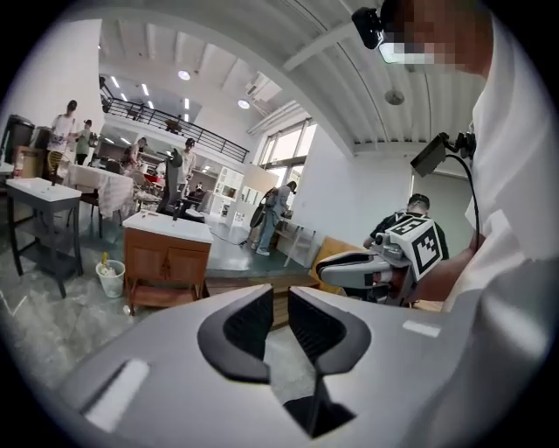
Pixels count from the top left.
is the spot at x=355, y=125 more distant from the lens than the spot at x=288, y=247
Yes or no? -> No
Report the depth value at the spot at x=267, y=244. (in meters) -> Maybe 2.43 m.
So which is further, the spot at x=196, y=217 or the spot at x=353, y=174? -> Probably the spot at x=353, y=174.
